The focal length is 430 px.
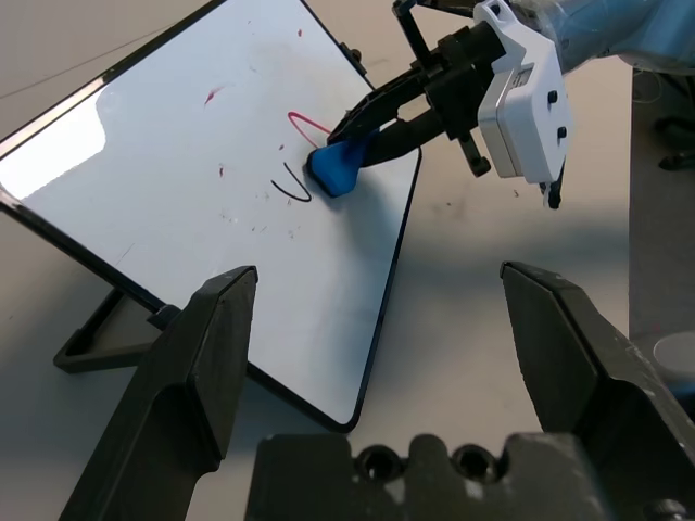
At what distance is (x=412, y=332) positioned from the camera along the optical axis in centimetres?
27.3

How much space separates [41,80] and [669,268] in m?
1.858

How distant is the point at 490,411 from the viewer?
244 mm

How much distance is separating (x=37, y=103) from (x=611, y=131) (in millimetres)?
594

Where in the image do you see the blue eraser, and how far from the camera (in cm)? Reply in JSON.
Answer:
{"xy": [336, 169], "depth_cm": 27.5}

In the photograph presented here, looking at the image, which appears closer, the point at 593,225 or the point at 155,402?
the point at 155,402

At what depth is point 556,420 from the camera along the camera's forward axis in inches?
3.50

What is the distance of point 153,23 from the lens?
518mm

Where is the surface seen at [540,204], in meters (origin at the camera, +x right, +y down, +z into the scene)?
(0.173, -0.053, 0.388)

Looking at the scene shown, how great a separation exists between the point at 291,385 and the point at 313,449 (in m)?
0.147

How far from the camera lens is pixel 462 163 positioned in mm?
417

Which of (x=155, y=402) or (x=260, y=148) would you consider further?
(x=260, y=148)

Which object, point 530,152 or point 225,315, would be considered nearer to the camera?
point 225,315

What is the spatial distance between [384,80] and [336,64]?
0.594 ft

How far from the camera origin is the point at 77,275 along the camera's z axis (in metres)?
0.258

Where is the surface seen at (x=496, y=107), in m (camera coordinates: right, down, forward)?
(0.067, -0.070, 0.194)

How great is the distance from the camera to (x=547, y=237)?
1.177 ft

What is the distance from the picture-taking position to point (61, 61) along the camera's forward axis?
432mm
